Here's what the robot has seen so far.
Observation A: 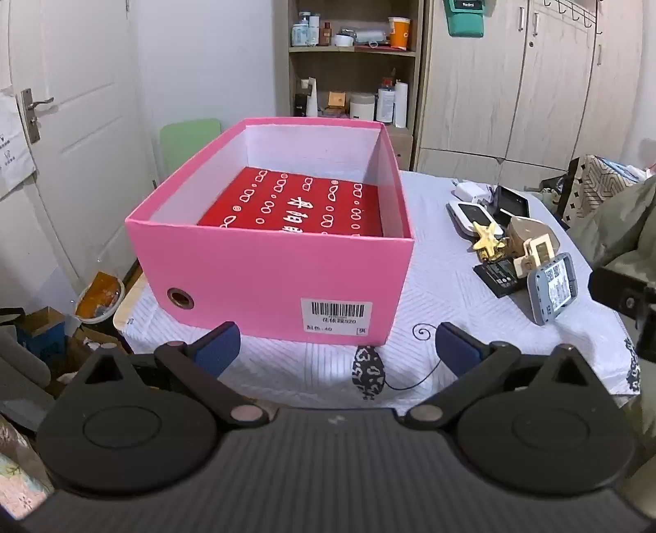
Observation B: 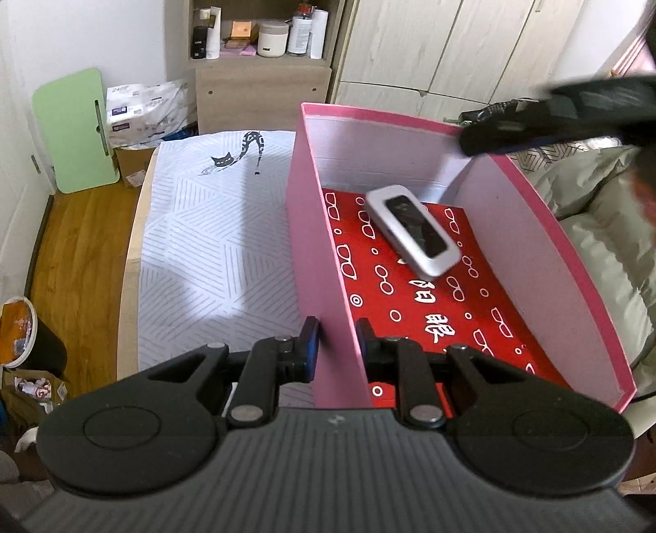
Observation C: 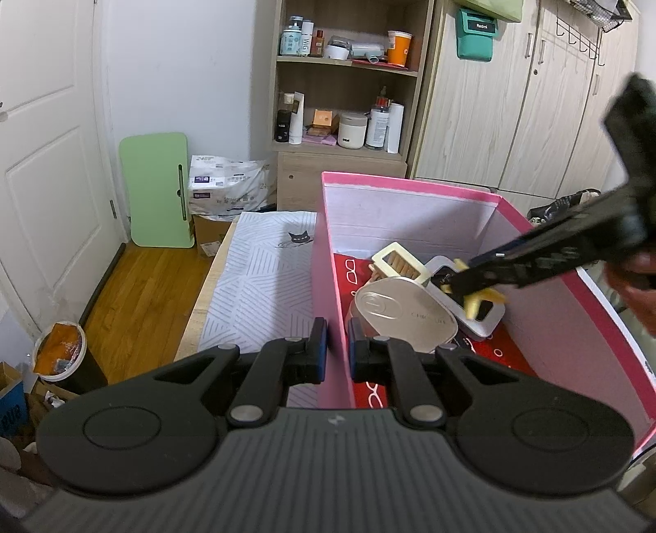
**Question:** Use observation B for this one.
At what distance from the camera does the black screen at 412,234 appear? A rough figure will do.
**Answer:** Close to 270 mm.

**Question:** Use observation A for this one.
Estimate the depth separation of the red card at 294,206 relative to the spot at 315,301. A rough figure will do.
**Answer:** by 168 mm

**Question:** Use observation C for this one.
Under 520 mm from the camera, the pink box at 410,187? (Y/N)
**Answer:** Y.

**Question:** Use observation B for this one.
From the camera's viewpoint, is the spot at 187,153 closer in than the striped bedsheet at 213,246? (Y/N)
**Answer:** N.

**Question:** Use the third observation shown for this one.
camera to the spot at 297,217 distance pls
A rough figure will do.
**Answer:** I'd say 414 mm.

